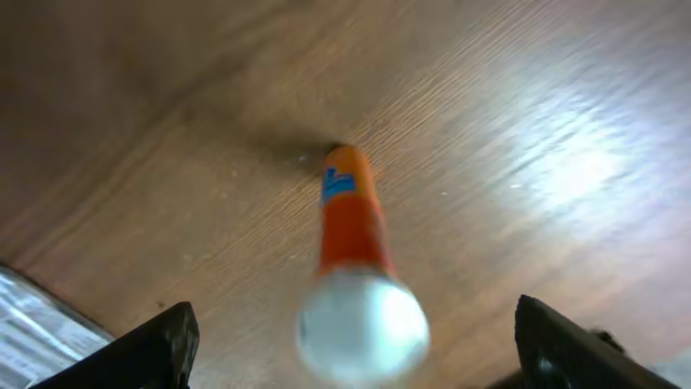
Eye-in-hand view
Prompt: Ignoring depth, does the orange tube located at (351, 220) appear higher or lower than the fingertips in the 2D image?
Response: higher

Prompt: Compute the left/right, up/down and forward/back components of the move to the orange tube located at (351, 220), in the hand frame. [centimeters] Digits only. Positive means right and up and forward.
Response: +0.3, +1.1, +3.7

